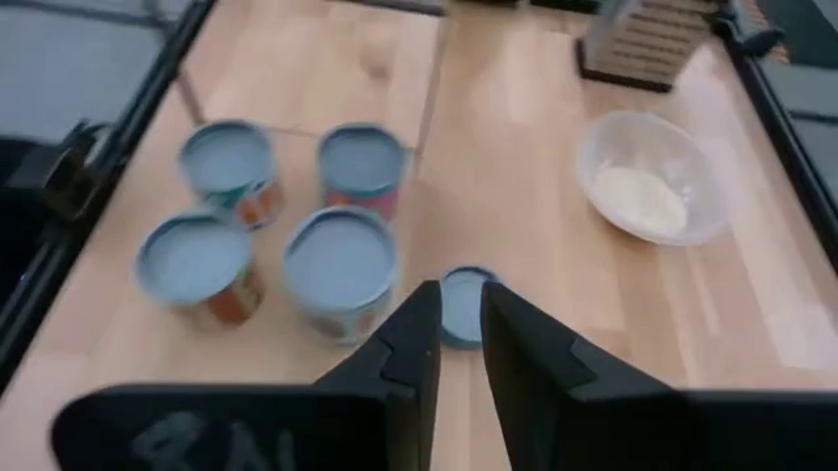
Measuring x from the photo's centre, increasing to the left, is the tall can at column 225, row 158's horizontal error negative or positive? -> Positive
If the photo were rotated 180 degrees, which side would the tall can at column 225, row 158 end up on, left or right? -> Right
